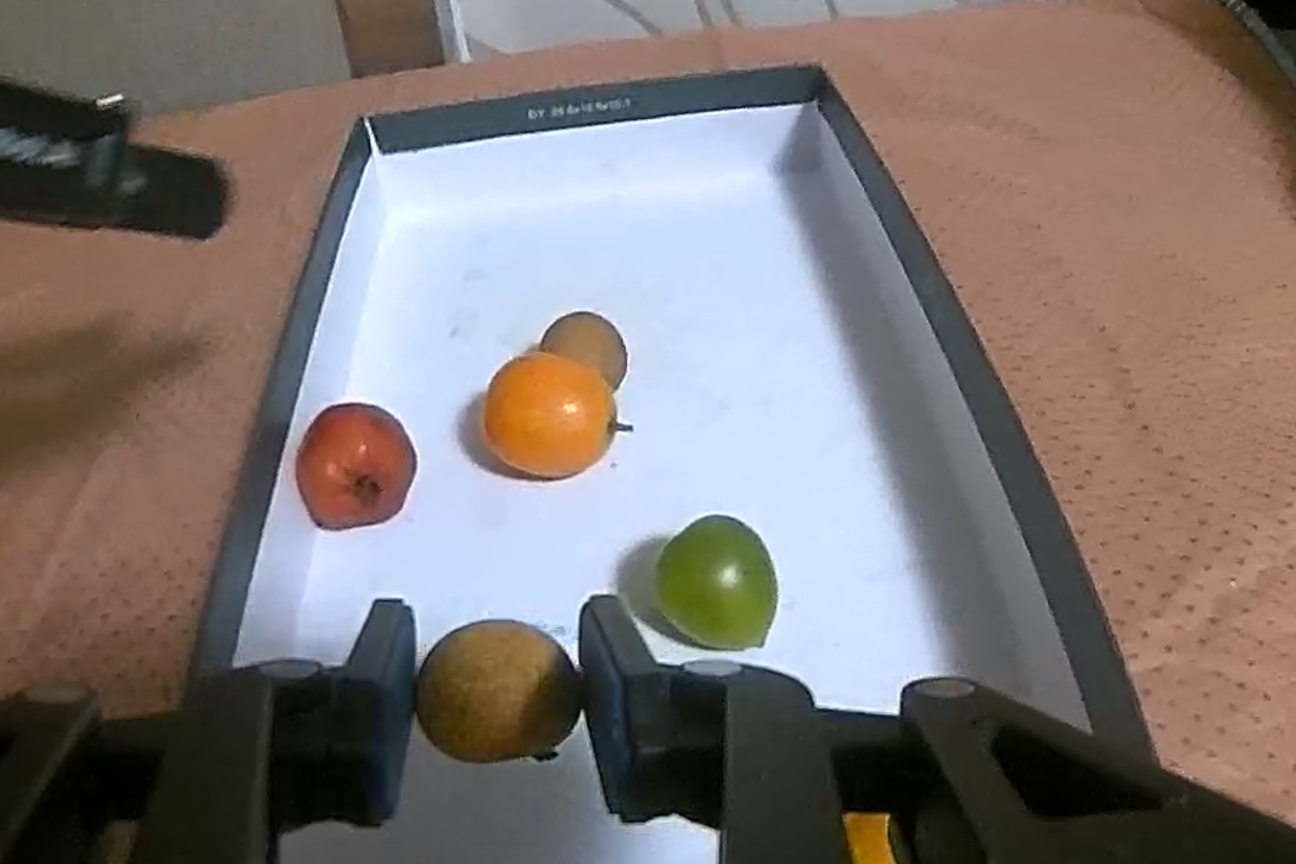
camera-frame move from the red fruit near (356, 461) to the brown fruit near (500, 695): 34 mm to the right, 17 mm down and 136 mm back
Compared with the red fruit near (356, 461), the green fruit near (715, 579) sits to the right in the photo.
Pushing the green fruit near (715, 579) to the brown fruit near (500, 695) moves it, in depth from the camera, closer
